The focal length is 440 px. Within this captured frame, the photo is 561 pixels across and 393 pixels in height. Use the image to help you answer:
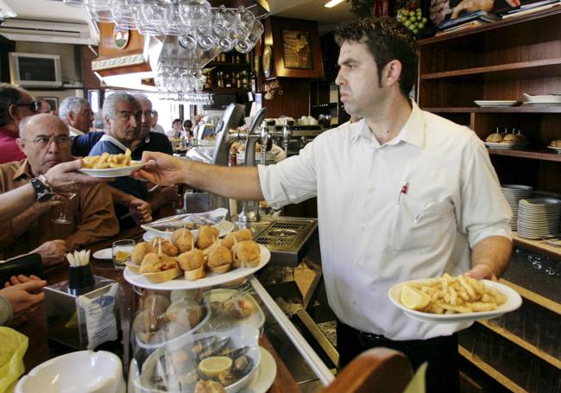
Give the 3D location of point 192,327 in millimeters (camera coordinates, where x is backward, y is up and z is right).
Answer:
(-947, -285, -190)

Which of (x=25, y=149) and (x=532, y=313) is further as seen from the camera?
(x=532, y=313)

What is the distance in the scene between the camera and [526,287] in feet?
8.91

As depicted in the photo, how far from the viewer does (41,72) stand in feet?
30.6

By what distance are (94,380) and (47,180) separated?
111 centimetres

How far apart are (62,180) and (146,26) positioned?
1484 millimetres

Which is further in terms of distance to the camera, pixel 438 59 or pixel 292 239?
pixel 438 59

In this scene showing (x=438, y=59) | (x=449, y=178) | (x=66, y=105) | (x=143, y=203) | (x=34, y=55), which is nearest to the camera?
(x=449, y=178)

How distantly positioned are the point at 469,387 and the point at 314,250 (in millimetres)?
1308

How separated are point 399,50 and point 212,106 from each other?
781cm

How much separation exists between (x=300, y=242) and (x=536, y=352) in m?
1.73

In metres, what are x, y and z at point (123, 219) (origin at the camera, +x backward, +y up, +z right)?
(-2.99, -0.16, -1.08)

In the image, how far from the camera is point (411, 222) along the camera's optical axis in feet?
4.82

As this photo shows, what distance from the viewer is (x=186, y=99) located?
591 centimetres

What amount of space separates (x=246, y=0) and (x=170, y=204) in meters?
1.56

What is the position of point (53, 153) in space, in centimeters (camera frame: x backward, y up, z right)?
(-216, 21, -113)

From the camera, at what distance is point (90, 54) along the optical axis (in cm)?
991

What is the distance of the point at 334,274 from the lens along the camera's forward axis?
5.40ft

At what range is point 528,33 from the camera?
2.73 metres

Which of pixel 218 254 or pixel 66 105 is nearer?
pixel 218 254

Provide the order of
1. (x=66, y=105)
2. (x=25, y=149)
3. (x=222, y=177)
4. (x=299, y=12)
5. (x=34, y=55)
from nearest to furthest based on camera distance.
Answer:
1. (x=222, y=177)
2. (x=25, y=149)
3. (x=66, y=105)
4. (x=299, y=12)
5. (x=34, y=55)

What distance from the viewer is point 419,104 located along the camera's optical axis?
320 cm

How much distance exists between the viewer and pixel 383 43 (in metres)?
1.51
